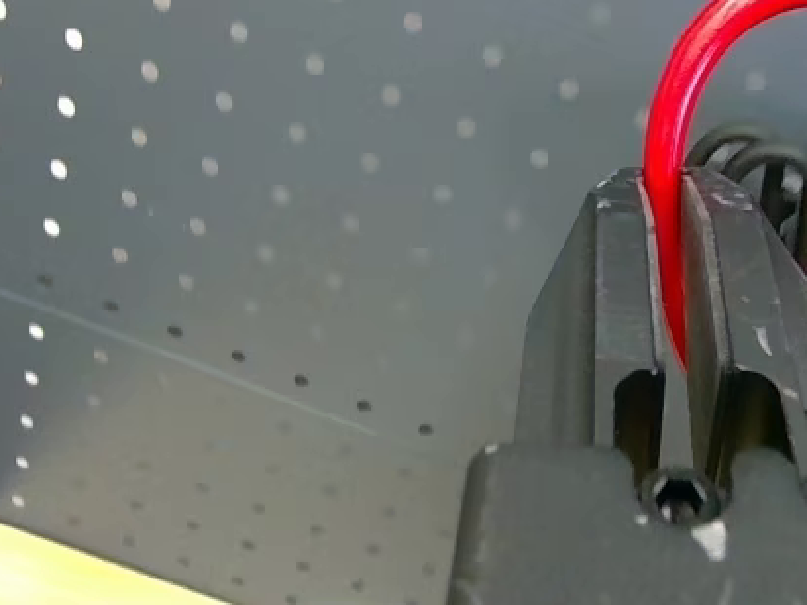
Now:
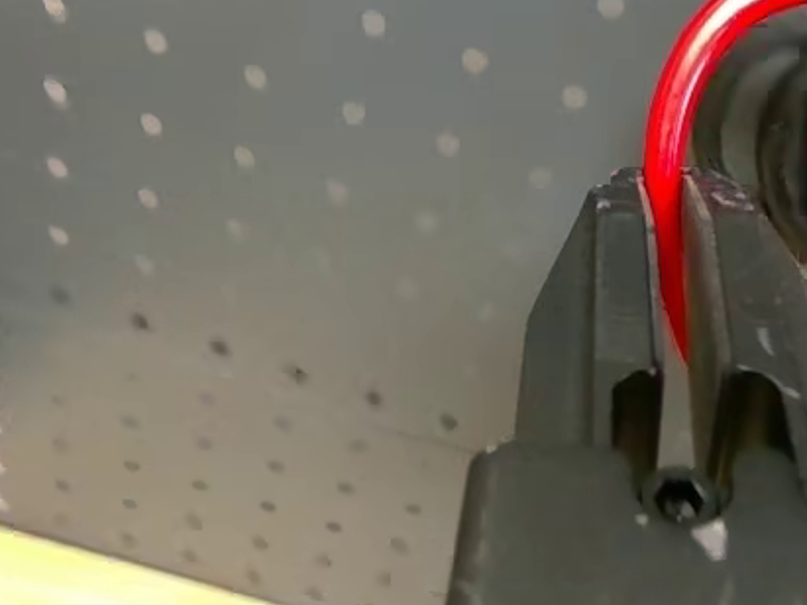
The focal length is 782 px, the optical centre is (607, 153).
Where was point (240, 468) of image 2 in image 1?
[244, 472]
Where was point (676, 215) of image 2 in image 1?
on the gripper
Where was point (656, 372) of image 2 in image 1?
on the gripper
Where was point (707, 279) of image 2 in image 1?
on the gripper
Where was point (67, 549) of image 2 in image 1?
[68, 550]
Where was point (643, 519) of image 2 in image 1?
on the gripper
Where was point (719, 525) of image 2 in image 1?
on the gripper
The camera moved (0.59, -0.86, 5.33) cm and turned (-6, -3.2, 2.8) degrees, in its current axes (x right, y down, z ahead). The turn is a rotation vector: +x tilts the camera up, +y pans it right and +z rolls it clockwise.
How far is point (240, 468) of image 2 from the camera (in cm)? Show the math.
In image 1: (244, 472)
Lens distortion: small
Without the rotation = (244, 472) rotated by (6, 3.2, -2.8) degrees = (321, 389)
Disparity in x = 321 - 240 = 81 px
Pixels from centre = 321 - 607 = -286 px
Depth = (focal length * move right - pixels from centre * move ahead) / disparity = (782 * 0.59 - (-286) * 5.33) / 81 = (461.38 - (-1524.38)) / 81 = 1985.76 / 81 = 24.5 cm
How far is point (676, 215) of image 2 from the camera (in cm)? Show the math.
In image 1: it moves with the camera, so can't triangulate
Estimated depth ~ 11.7 cm
